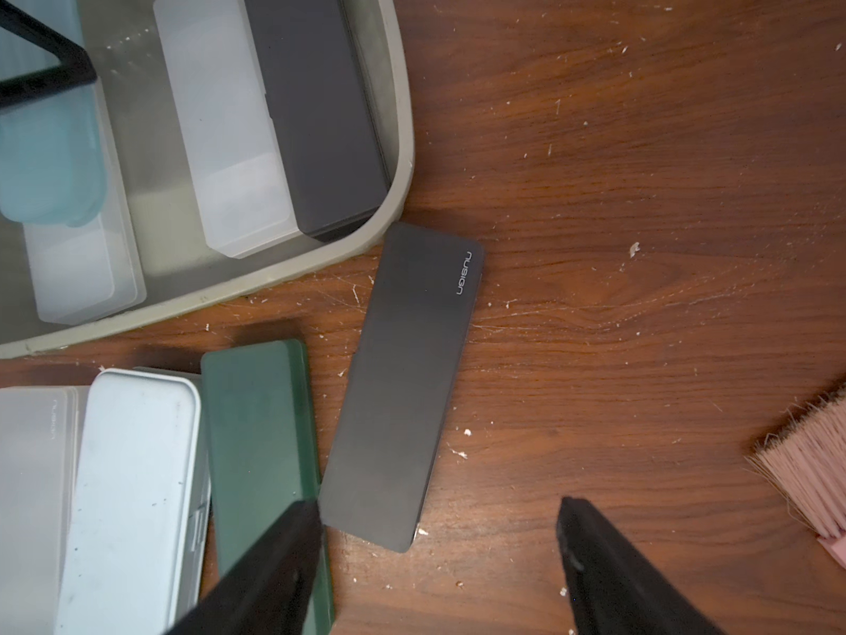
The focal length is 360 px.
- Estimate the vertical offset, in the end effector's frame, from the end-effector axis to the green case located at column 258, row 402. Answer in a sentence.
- It's 2.8 inches down.
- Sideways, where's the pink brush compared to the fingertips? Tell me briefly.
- Just about 10.0 inches right.
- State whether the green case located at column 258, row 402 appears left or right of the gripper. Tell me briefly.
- My answer: left.
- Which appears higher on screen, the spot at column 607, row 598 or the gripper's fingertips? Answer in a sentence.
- In the picture, the gripper's fingertips appear higher than the spot at column 607, row 598.
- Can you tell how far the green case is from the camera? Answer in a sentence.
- It's roughly 9.8 inches from the lens.
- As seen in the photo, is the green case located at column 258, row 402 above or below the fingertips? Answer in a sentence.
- In the photo, the green case located at column 258, row 402 is above the fingertips.
